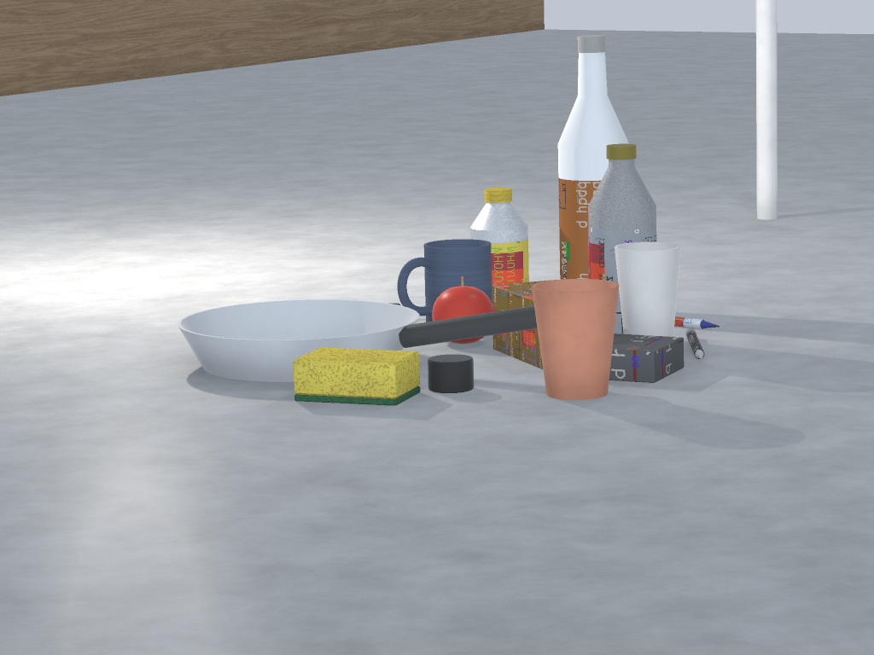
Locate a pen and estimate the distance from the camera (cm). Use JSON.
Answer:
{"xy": [695, 344], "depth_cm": 264.6}

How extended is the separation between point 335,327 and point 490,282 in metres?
0.184

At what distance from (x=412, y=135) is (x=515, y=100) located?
0.706 metres

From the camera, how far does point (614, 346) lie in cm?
252.8

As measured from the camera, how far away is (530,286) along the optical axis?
2.669 meters

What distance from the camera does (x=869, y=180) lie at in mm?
4018

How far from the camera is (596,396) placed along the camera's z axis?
2.438 metres

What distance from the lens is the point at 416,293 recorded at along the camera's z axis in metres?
3.062

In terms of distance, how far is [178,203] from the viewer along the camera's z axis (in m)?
3.954

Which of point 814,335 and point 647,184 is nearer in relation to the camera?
point 814,335

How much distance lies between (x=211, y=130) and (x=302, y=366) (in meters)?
2.658

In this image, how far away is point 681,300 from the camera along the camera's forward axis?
2.968 meters

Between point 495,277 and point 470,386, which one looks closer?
point 470,386

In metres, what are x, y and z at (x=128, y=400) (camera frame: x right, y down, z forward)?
(-0.288, 0.068, 2.486)

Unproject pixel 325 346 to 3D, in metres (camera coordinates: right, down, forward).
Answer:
(-0.106, 0.018, 2.533)

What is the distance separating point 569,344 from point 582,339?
1.3 centimetres

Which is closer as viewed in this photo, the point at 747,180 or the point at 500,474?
the point at 500,474

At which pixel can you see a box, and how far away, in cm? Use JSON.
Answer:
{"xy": [645, 357], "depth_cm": 250.2}

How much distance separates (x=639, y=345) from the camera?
99.58 inches
